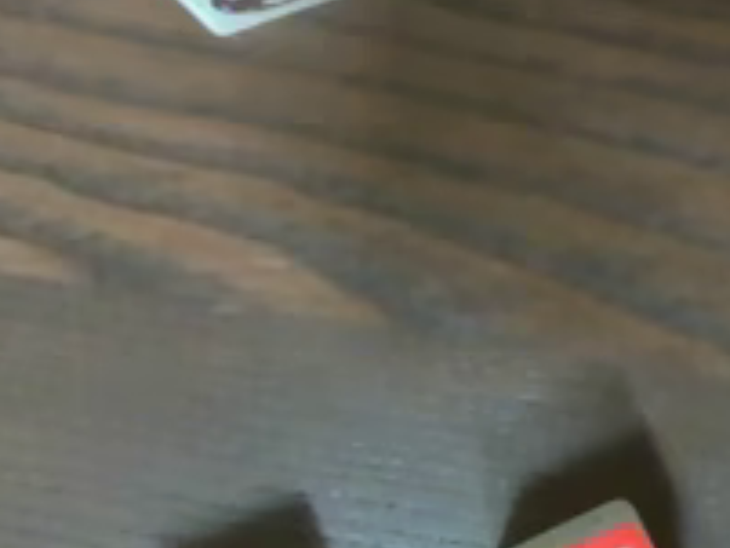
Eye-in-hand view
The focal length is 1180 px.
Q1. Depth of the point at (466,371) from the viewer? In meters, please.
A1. 0.230

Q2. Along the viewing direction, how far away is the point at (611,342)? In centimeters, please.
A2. 22.6

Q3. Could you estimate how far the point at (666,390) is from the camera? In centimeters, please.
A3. 22.4

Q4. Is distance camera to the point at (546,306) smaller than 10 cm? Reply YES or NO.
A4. NO.

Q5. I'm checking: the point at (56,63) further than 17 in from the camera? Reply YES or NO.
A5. NO.

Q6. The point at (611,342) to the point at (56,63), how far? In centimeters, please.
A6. 12.4

